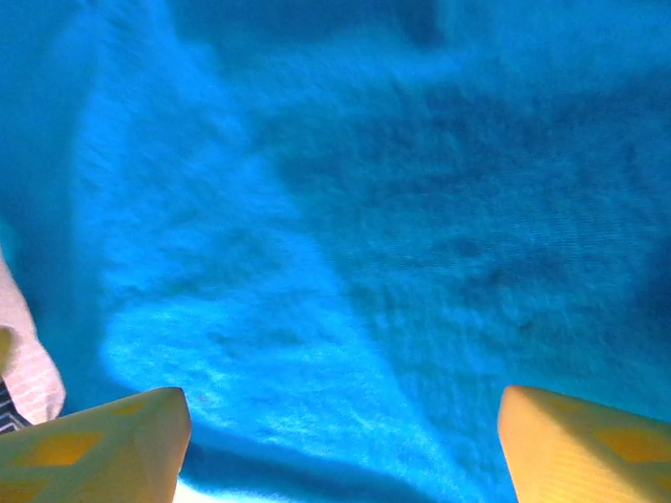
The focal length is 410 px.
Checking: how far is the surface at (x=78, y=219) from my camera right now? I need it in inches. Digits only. 10.0
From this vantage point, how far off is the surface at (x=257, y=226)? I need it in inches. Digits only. 6.1
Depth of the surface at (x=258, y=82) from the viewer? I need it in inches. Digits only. 5.2
